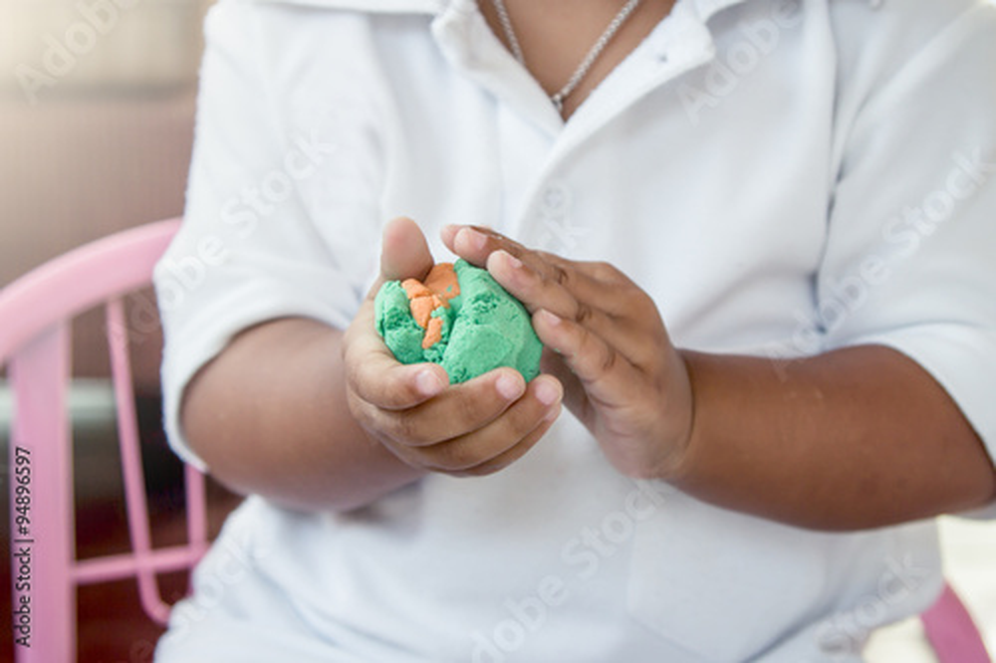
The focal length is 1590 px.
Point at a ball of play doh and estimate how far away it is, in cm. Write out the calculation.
Location: (457, 323)
Endpoints: (375, 301), (542, 347)
Span in pixels = sqrt((542 - 375)**2 + (347 - 301)**2) = 173 px
True span ~ 5.2 cm
Depth = focal length * true span / span in pixels = 1590 * 5.2 / 173 = 47.8 cm
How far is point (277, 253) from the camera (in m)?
0.635
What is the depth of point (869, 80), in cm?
60.7
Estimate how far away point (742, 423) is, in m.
0.572
